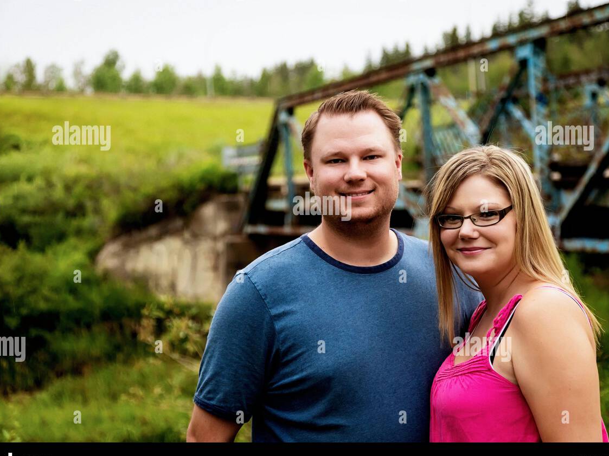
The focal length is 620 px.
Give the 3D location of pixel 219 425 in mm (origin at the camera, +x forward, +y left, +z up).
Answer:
(2500, 342, -800)

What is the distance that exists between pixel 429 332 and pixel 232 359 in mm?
818

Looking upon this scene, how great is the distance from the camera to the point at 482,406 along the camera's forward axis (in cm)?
216

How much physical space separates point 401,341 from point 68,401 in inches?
300

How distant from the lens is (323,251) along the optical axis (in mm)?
2561

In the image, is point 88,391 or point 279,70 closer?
point 88,391

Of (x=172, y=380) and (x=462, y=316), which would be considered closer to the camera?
(x=462, y=316)

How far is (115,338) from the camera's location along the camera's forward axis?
10.7 meters

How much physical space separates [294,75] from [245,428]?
31215mm

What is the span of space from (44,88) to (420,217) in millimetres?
18250

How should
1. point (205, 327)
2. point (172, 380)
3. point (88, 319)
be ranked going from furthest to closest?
1. point (88, 319)
2. point (172, 380)
3. point (205, 327)

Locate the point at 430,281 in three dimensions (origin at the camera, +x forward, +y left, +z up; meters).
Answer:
(2.67, -0.55, -0.24)

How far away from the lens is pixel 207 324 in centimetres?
712

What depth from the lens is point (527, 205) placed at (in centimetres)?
231

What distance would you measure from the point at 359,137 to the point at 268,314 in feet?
2.67

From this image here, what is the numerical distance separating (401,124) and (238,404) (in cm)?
138

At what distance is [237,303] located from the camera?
2423mm

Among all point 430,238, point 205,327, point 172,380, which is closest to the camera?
point 430,238

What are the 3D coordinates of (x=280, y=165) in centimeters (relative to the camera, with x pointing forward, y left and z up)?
(2484, 95, 252)

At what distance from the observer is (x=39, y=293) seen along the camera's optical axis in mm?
10936

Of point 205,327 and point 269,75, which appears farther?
point 269,75

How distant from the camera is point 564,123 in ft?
35.2

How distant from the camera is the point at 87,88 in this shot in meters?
23.9
